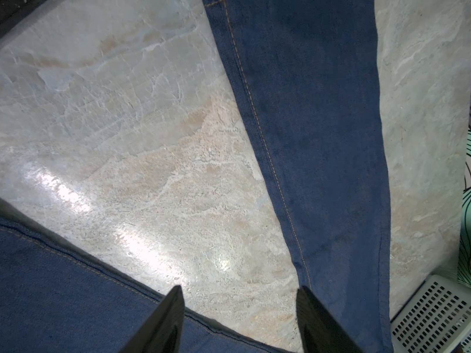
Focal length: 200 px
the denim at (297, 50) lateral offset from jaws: right: 5 cm
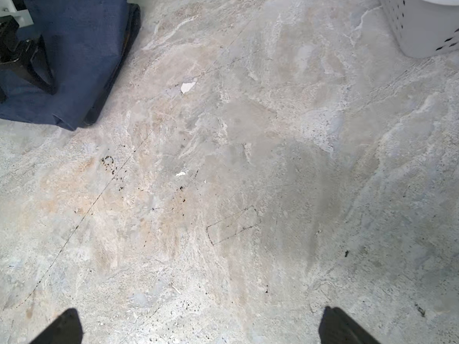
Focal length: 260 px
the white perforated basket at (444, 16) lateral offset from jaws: right: 19 cm
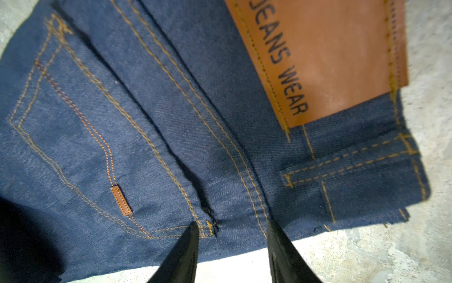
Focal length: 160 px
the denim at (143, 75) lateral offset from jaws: left: 5 cm
